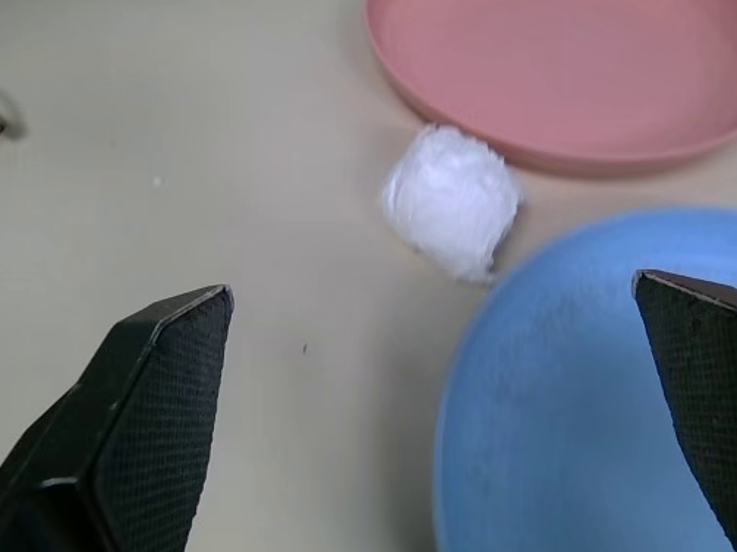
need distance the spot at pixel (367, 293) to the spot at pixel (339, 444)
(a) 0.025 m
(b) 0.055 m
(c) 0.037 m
(b) 0.055 m

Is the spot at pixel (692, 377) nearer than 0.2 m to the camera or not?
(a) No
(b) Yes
(b) Yes

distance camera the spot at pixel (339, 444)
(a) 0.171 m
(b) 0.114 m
(a) 0.171 m

